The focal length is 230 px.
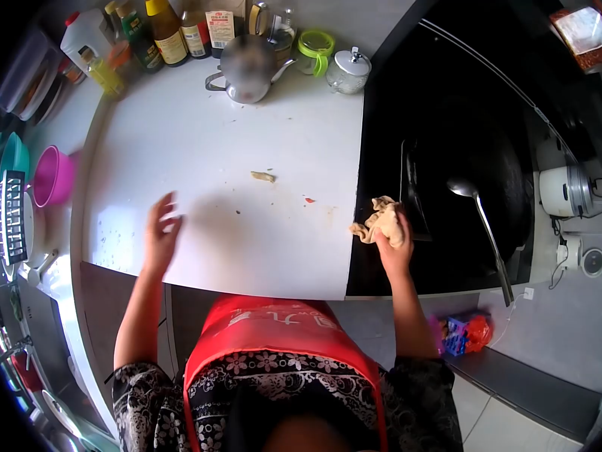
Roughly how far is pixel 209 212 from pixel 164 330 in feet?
3.198

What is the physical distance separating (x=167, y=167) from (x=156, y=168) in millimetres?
32

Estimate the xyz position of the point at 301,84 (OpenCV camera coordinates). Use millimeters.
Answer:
(-8, -333, 473)

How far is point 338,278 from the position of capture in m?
0.480

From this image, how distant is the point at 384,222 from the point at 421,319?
21.0 cm

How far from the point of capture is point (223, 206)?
1.479 ft

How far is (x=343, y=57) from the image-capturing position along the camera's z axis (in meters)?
0.396

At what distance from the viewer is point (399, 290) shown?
41.1cm

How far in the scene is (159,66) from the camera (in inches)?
16.00

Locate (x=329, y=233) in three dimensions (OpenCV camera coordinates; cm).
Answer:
(5.9, 1.6, 48.2)

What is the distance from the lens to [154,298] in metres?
0.315

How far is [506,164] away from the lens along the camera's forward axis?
0.419 metres

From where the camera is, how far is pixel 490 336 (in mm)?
1244

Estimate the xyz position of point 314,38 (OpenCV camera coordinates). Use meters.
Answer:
(0.016, -0.408, 0.382)

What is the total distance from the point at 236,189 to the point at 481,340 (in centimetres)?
193.2

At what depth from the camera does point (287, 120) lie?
469 mm

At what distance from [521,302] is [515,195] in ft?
4.643
